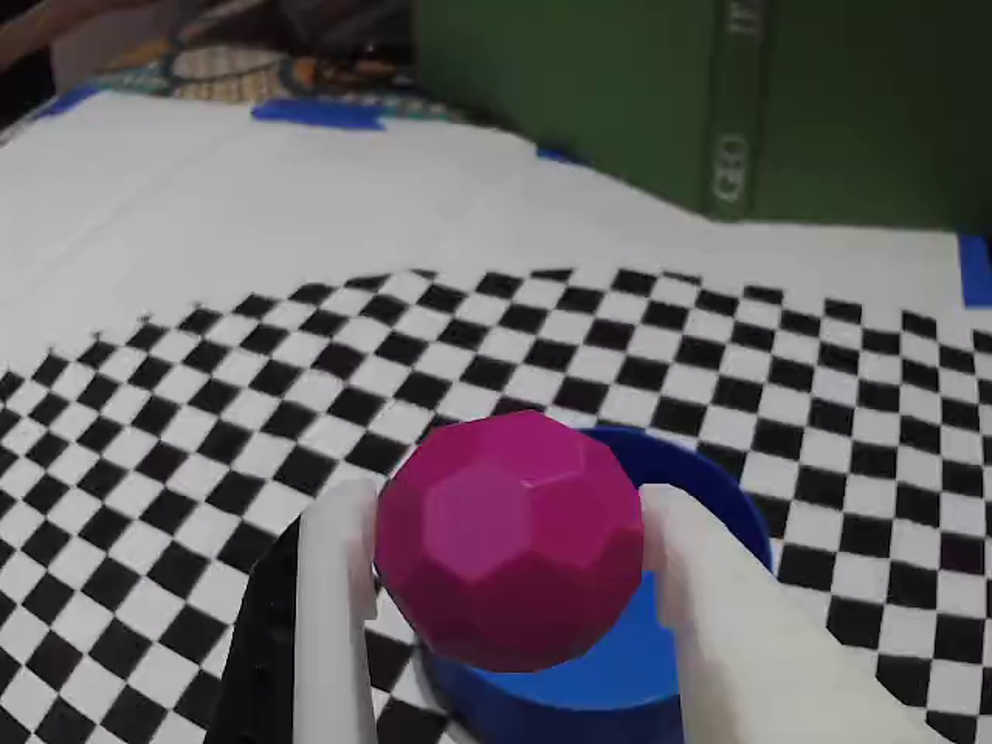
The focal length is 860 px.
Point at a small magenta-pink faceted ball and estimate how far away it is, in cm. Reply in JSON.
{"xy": [512, 527], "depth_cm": 10.3}
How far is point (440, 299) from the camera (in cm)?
38.5
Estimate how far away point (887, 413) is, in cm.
33.1
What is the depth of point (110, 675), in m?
0.223
